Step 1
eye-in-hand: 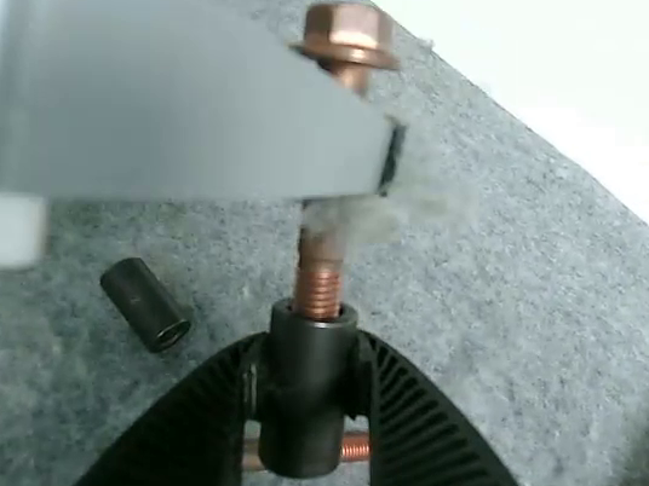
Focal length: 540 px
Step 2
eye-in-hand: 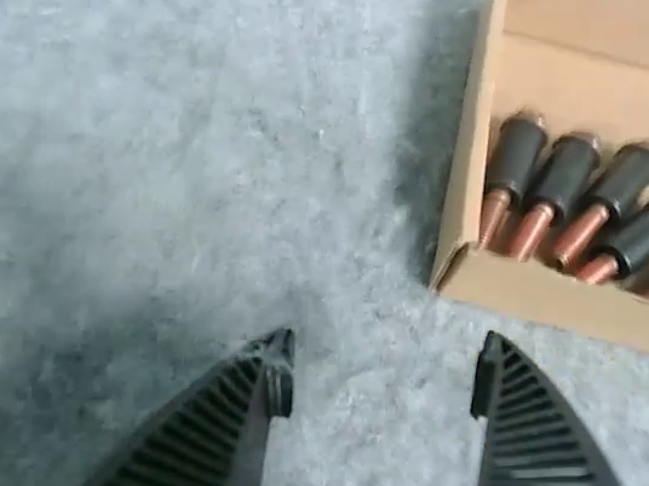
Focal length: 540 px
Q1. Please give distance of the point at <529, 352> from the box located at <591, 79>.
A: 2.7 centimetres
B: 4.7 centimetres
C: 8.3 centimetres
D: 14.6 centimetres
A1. D

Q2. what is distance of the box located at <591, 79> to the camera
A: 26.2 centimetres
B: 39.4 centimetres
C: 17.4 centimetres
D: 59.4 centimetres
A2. A

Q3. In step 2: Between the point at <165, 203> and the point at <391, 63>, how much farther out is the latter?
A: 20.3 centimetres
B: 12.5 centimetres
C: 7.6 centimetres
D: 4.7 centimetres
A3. D

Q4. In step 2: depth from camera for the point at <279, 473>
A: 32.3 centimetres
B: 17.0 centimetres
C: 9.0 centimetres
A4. B

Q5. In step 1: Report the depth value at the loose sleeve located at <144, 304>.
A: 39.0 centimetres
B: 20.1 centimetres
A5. B

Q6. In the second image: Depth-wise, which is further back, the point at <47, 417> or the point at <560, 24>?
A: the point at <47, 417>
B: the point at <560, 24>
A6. B

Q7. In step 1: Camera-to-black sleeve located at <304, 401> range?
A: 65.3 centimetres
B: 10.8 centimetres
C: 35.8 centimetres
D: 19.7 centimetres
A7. B

